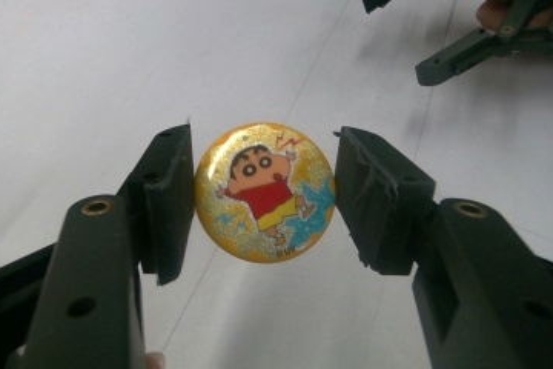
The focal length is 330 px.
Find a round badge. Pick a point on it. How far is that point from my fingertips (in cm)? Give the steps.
Where the fingertips would meet: at (257, 170), depth ≈ 10.8 cm
Round badge: at (263, 176), depth ≈ 9.4 cm
Forward = object depth − fingertip depth = 9.4 − 10.8 = -1.4 cm
Right of the fingertips ≈ 0.1 cm
Down from the fingertips ≈ 0.2 cm
Distance = √(forward² + right² + down²) = √((-1.4)² + 0.1² + 0.2²) = 1.4 cm
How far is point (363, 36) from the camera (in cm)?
29.2
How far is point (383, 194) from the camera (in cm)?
7.9
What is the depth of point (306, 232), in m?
0.091
